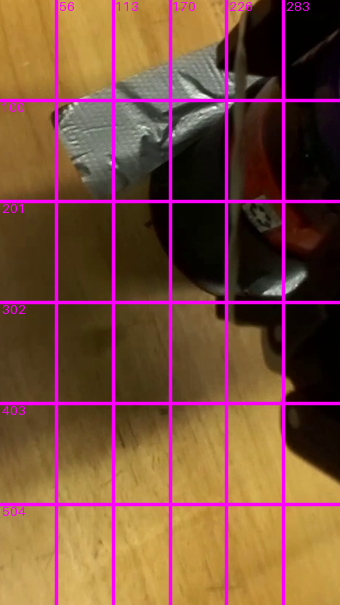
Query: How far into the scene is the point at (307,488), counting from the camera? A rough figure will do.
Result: 0.27 m
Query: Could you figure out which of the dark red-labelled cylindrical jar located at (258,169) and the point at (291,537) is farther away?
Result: the point at (291,537)
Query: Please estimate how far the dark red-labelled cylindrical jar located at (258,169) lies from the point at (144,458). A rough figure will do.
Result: 0.15 m
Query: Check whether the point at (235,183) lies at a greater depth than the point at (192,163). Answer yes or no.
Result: no
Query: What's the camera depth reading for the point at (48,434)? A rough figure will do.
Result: 0.24 m
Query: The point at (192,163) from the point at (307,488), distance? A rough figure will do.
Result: 0.18 m
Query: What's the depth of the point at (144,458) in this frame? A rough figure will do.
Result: 0.25 m
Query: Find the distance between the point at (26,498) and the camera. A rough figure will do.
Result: 0.23 m
